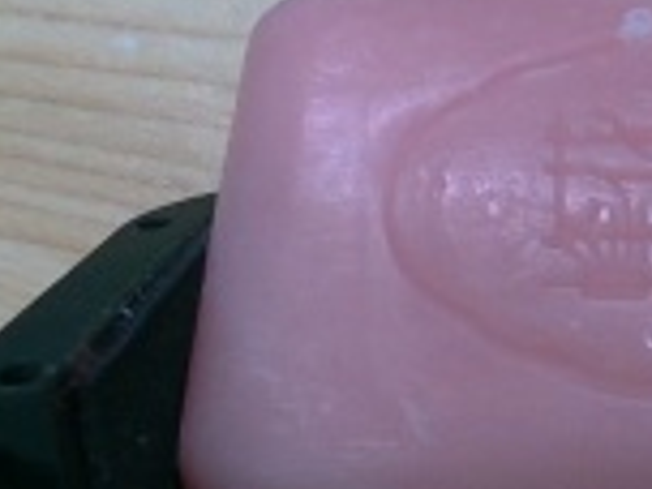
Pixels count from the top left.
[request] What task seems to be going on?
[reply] Possibly picking up or handling an object
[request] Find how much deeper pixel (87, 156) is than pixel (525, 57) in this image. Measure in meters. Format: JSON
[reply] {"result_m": 0.057}
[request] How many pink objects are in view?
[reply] There is one pink object in view.
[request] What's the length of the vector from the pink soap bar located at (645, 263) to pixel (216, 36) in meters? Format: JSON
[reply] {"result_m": 0.085}
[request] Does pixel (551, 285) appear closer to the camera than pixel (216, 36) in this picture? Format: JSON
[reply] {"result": true}
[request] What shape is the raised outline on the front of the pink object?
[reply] It looks like a rounded oval, partly cut off by the edge of the photo.
